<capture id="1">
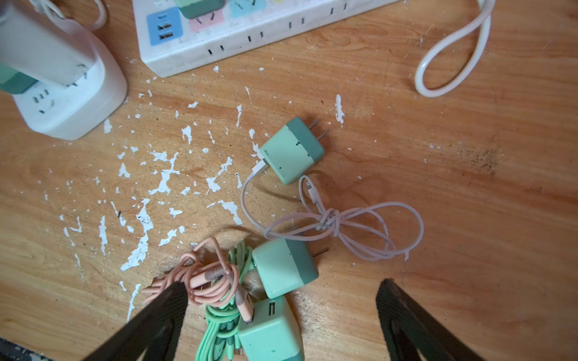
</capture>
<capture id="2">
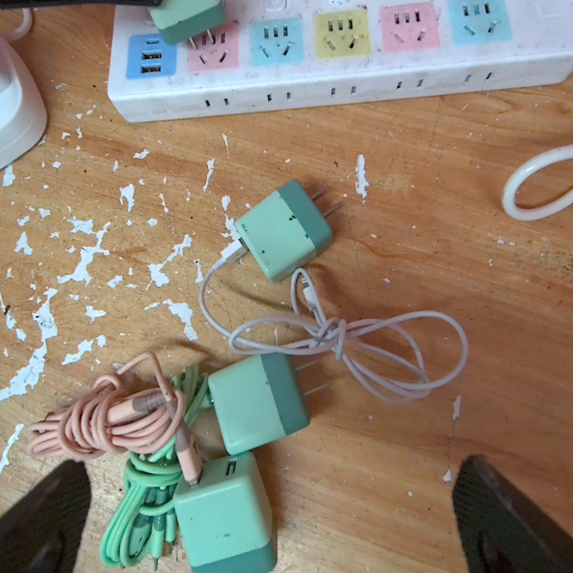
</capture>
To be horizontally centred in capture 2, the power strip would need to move left.
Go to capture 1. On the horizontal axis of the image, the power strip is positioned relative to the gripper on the left.
